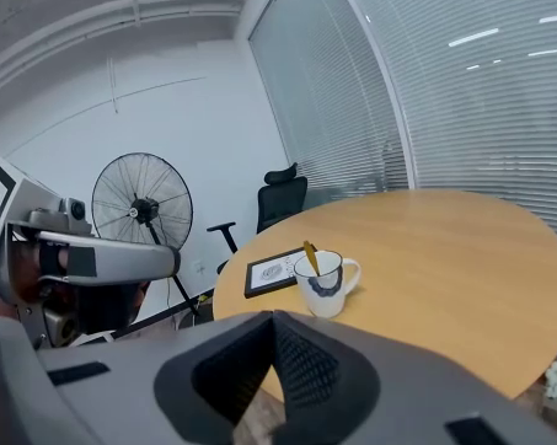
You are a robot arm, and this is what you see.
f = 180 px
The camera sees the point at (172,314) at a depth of 1.56 meters.
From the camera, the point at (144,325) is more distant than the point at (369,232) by 0.91 meters.
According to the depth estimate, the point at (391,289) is 0.30 meters from the camera.
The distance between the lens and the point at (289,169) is 1.49 meters.
